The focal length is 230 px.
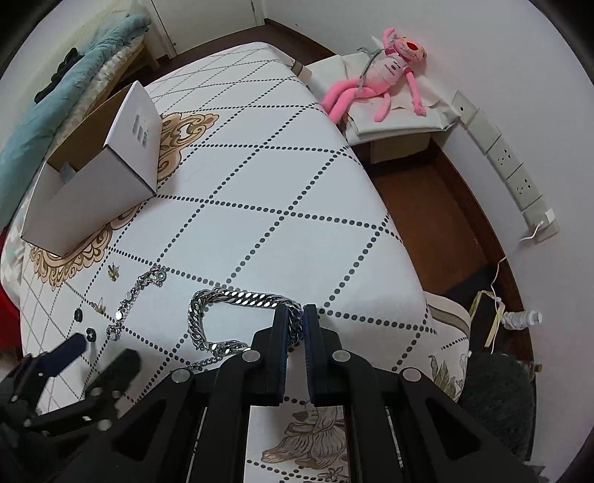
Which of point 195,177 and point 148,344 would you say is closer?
point 148,344

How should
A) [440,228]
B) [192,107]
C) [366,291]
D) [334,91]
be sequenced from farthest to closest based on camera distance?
[440,228] → [334,91] → [192,107] → [366,291]

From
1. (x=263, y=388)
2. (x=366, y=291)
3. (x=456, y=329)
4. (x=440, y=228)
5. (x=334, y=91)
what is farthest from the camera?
(x=440, y=228)

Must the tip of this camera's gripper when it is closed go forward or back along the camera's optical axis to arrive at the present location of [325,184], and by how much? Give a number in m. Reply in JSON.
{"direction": "forward", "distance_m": 0.021}

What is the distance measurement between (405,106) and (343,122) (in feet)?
0.687

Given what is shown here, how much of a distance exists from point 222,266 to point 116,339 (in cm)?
11.3

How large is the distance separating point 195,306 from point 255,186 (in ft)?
0.300

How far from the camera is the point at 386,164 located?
64.5 centimetres

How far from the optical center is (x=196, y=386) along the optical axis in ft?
0.206

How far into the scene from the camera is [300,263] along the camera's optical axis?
0.136m

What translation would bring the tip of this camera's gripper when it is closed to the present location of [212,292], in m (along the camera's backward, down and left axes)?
(-0.006, -0.012, 0.053)

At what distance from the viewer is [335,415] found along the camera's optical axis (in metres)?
0.106

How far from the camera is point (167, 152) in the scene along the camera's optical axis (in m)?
0.182

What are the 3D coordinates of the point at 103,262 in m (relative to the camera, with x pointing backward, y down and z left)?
(-0.153, 0.009, 0.173)

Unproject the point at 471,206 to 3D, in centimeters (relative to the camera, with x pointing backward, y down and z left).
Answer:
(-52.6, -13.9, -52.6)

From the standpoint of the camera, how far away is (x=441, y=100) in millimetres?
427

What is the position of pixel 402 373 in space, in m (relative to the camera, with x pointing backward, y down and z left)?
(-0.063, 0.041, -0.036)

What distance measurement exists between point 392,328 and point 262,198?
4.60 inches

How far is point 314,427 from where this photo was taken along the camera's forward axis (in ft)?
0.344

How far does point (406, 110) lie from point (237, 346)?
0.662 meters

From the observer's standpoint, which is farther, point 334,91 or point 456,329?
point 334,91

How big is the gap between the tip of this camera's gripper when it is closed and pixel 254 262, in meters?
0.041

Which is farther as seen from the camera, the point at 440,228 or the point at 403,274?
the point at 440,228

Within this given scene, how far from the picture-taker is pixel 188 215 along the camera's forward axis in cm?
15.5

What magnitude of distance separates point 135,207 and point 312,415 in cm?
21.1

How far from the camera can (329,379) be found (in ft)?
0.227

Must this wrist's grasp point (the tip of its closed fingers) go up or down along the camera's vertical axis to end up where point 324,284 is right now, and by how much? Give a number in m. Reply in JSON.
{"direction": "up", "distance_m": 0.018}
